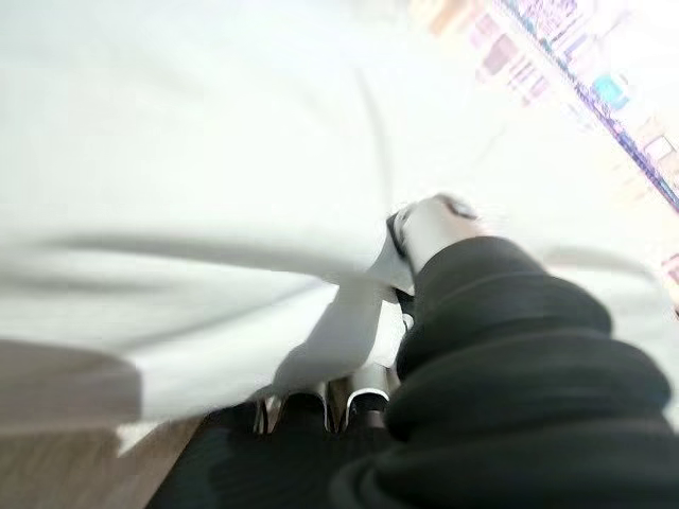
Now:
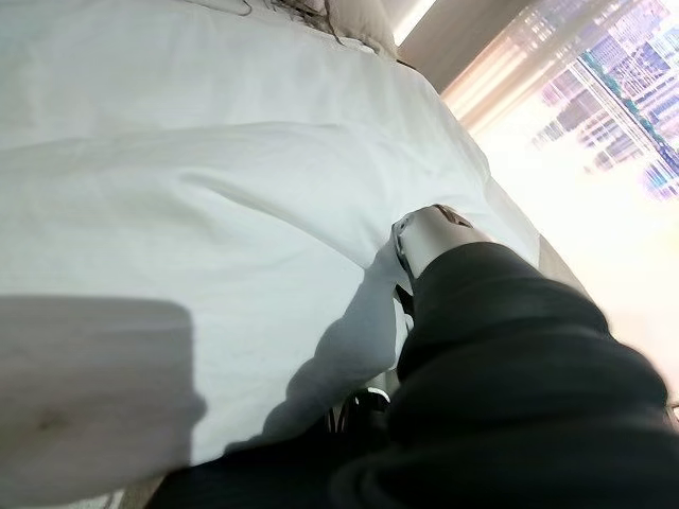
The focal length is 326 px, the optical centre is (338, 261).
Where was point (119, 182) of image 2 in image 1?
out of view
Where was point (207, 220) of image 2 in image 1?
out of view
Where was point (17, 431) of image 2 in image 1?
out of view
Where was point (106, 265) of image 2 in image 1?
out of view
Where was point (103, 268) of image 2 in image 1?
out of view
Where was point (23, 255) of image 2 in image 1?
out of view
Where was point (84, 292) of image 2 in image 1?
out of view
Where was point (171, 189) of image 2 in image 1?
out of view
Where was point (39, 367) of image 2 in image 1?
out of view
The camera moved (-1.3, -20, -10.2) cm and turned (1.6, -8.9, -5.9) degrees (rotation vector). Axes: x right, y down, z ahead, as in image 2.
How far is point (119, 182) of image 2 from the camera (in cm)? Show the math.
Same point in image 1: out of view, so can't triangulate
Depth by eye ≈ 25.8 cm
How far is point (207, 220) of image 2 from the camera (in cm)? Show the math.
Same point in image 1: out of view, so can't triangulate
Depth by eye ≈ 27.9 cm
